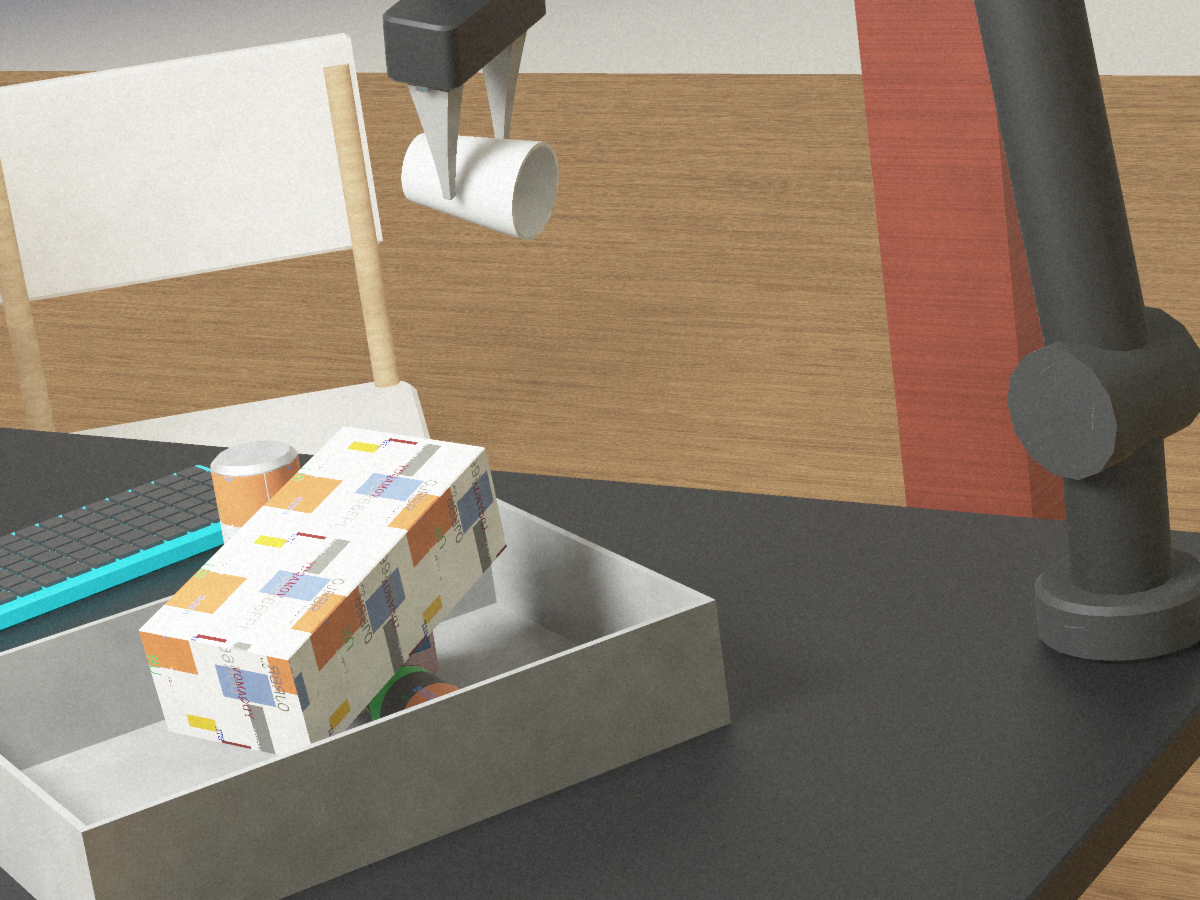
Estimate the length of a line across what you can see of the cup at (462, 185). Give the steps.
Real size ~ 10.5 cm
Opposite edges: (402, 181), (556, 192)
Size in pixels = sqrt((556 - 402)**2 + (192 - 181)**2) = 154 px
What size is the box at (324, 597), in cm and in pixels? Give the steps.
Real size ~ 22.9 cm
Opposite edges: (188, 734), (475, 446)
Size in pixels = sqrt((475 - 188)**2 + (734 - 446)**2) = 407 px
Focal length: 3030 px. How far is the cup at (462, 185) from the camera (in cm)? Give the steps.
Depth = focal length * real size / size in pixels = 3030 * 10.5 / 154 = 206.6 cm
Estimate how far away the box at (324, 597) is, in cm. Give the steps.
Depth = focal length * real size / size in pixels = 3030 * 22.9 / 407 = 170.5 cm
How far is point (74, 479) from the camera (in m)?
2.253
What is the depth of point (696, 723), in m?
1.686
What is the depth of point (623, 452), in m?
4.427
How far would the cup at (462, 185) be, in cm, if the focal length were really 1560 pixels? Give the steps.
Depth = focal length * real size / size in pixels = 1560 * 10.5 / 154 = 106.4 cm
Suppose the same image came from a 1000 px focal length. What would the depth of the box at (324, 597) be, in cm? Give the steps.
Depth = focal length * real size / size in pixels = 1000 * 22.9 / 407 = 56.3 cm
